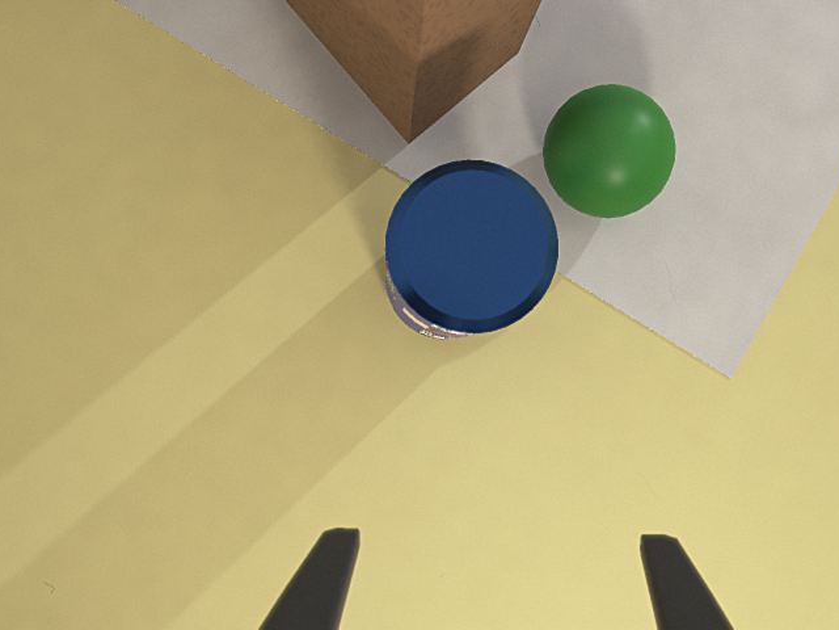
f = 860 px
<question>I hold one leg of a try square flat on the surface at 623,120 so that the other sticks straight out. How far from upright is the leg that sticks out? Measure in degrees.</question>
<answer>13</answer>
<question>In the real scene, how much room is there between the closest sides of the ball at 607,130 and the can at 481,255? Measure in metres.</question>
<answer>0.033</answer>
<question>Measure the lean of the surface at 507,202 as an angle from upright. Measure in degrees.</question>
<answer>90</answer>
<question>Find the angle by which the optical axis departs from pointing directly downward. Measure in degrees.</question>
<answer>3</answer>
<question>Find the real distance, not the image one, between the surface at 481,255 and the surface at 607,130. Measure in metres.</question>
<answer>0.114</answer>
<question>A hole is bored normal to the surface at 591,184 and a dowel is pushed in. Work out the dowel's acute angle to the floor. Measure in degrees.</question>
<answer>40</answer>
